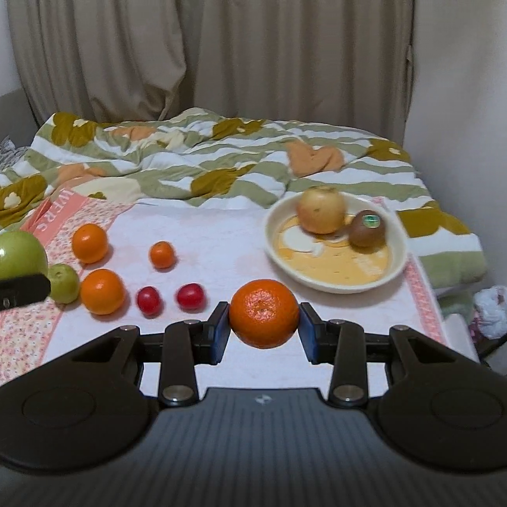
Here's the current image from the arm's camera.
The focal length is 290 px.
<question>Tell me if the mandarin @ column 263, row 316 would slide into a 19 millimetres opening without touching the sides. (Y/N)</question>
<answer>N</answer>
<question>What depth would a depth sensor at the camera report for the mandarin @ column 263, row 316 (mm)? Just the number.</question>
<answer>126</answer>
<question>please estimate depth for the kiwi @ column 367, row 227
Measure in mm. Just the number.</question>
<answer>371</answer>
